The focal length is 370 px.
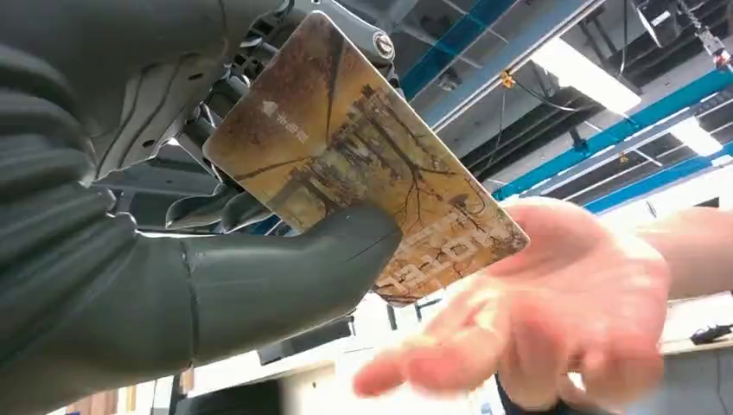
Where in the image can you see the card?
[364,165]

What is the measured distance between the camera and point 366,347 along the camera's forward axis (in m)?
0.422
